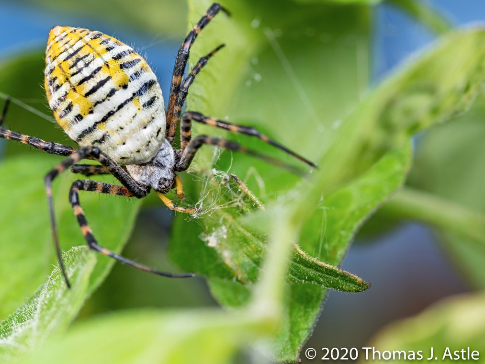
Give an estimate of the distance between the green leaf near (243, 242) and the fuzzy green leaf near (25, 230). Around 31 millimeters, point to point.
